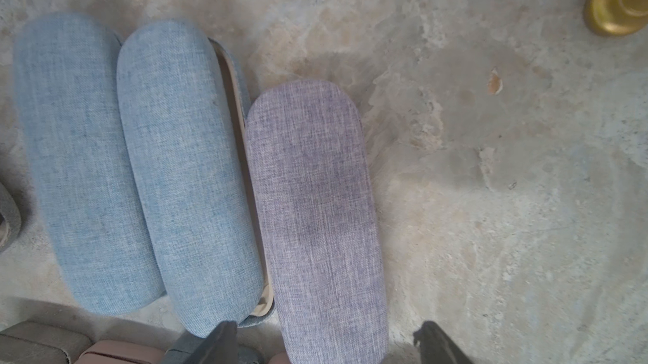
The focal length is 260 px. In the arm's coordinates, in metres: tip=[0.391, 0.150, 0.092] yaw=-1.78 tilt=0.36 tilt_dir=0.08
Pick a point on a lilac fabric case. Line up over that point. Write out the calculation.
Lilac fabric case: at (314, 219)
Going straight down, the gripper lands at: (336, 276)
Offset right in the picture ≈ -0.010 m
Offset up in the picture ≈ 0.029 m
Picture right, in the arm's axes = (cos(yaw), sin(yaw)) = (cos(-1.78), sin(-1.78)) = (-0.208, -0.978)
Picture up, in the arm's axes = (-sin(yaw), cos(yaw)) = (0.978, -0.208)
Move = offset right × picture right + offset up × picture up = -0.010 × (-0.208, -0.978) + 0.029 × (0.978, -0.208) = (0.030, 0.004) m
Goal = tip + move = (0.391, 0.150) + (0.030, 0.004) = (0.421, 0.154) m
Distance to move = √(0.030² + 0.004²) = 0.030 m
Already lined up (within 0.02 m)? 0.030 ≥ 0.02, so no
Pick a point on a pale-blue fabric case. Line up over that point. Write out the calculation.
Pale-blue fabric case: at (190, 178)
Going straight down, the gripper lands at: (336, 276)
Offset right in the picture ≈ -0.075 m
Offset up in the picture ≈ 0.048 m
Picture right, in the arm's axes = (cos(yaw), sin(yaw)) = (cos(-1.78), sin(-1.78)) = (-0.208, -0.978)
Picture up, in the arm's axes = (-sin(yaw), cos(yaw)) = (0.978, -0.208)
Move = offset right × picture right + offset up × picture up = -0.075 × (-0.208, -0.978) + 0.048 × (0.978, -0.208) = (0.063, 0.063) m
Goal = tip + move = (0.391, 0.150) + (0.063, 0.063) = (0.454, 0.213) m
Distance to move = √(0.063² + 0.063²) = 0.089 m
Already lined up (within 0.02 m)? 0.089 ≥ 0.02, so no
